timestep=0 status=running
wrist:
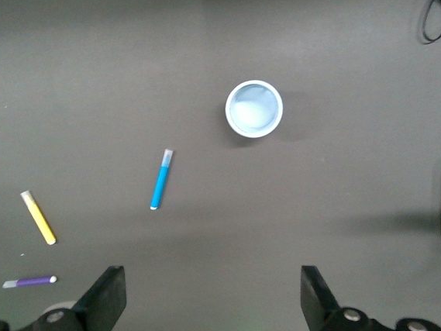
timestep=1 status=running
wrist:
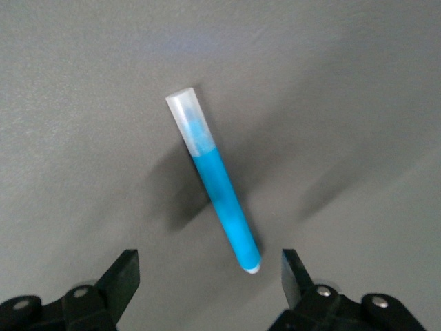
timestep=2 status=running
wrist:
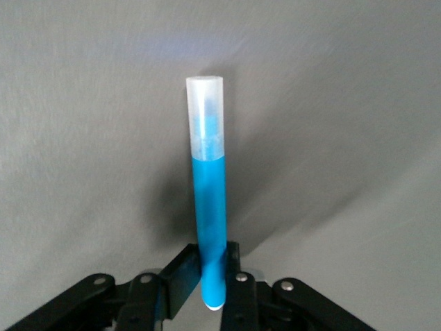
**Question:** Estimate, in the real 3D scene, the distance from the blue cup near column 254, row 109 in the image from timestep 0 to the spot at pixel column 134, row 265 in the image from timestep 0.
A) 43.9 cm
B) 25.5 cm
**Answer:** A) 43.9 cm

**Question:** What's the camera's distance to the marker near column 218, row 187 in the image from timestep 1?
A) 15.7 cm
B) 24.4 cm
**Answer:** A) 15.7 cm

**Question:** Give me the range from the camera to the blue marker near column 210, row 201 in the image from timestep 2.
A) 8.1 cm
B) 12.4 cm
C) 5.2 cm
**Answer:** B) 12.4 cm

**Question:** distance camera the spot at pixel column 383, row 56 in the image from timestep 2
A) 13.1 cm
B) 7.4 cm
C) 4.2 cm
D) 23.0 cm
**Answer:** A) 13.1 cm

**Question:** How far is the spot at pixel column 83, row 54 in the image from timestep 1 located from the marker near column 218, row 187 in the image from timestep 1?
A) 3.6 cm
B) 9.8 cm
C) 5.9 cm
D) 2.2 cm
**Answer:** B) 9.8 cm

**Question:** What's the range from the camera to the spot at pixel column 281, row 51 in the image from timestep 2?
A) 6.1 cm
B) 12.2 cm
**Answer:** B) 12.2 cm

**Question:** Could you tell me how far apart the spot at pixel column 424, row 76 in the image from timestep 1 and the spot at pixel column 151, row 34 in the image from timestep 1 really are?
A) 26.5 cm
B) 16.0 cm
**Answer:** B) 16.0 cm

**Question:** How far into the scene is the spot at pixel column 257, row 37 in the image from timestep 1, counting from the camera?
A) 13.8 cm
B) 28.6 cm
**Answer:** A) 13.8 cm

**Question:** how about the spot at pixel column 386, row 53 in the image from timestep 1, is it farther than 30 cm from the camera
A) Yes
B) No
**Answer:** B) No

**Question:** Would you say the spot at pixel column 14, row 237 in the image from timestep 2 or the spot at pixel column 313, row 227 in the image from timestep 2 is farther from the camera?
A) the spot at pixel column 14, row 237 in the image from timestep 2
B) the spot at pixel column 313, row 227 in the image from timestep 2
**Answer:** B) the spot at pixel column 313, row 227 in the image from timestep 2

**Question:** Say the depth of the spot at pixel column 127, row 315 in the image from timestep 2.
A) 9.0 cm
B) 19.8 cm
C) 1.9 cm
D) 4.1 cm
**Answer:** A) 9.0 cm

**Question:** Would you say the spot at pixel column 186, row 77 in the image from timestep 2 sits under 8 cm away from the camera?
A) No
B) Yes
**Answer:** A) No

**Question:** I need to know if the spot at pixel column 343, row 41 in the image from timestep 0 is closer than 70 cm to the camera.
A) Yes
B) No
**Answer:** A) Yes

